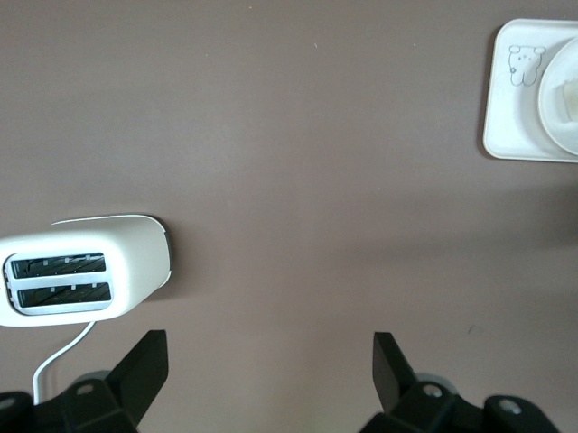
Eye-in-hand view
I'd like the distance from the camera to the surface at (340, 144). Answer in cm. 59.6
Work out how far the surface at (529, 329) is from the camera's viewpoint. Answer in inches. 25.2
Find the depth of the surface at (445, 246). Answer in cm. 62.0
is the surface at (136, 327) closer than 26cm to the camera No.
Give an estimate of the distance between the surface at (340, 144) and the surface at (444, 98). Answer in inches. 7.5
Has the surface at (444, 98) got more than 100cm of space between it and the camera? No.
